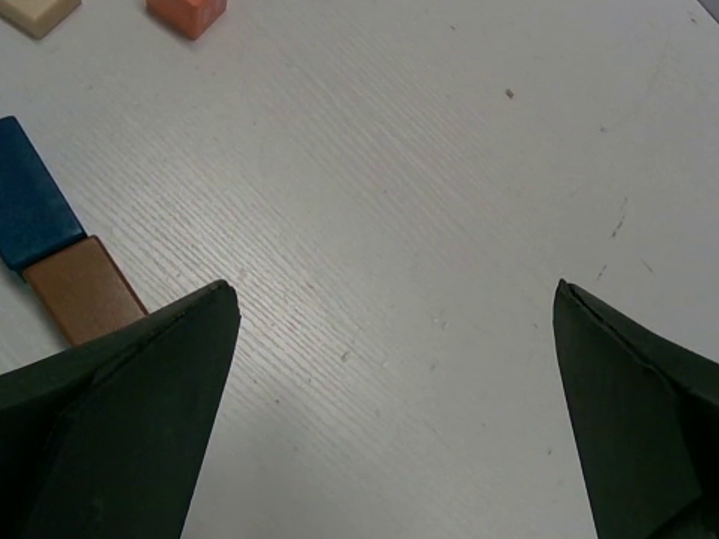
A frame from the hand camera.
> State whether the gripper appears to the left or right of the blue block at (26, 218) in the photo.
Right.
> Would a 15 cm advance along the gripper axis move the fingertips beyond the level of the blue block at (26, 218)? Answer yes or no.
Yes.
